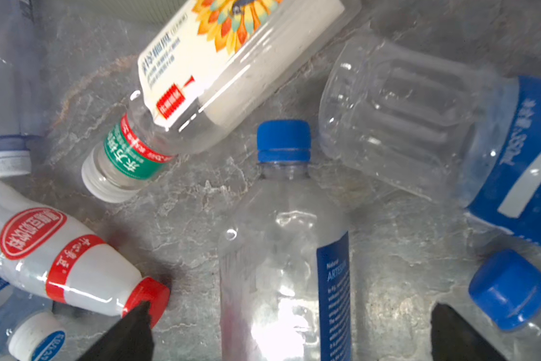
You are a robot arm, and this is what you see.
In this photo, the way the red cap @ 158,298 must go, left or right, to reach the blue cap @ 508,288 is right.
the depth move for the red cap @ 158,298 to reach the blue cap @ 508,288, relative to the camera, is closer
